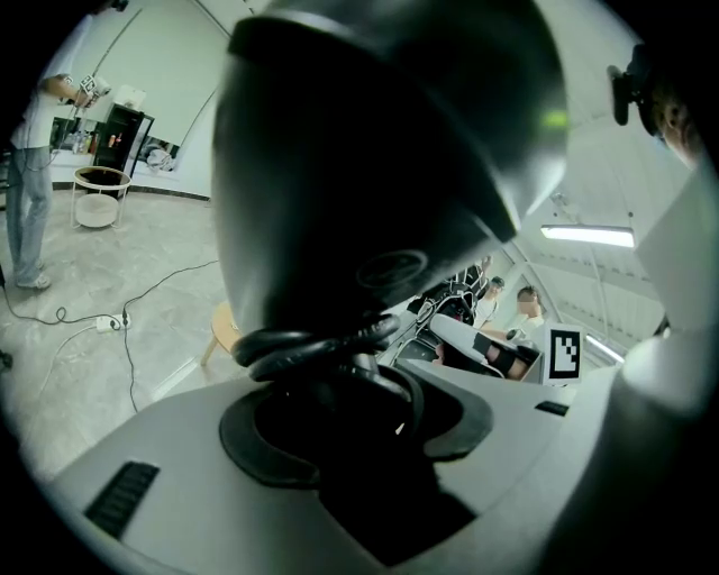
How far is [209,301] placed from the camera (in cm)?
108.9

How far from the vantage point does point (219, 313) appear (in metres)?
0.632

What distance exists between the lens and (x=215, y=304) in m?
1.110

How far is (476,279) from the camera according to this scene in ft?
2.660

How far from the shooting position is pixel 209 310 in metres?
1.038

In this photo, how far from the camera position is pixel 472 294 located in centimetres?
78.7

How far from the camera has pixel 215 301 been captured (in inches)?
44.53

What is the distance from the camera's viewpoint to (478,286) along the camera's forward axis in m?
0.806
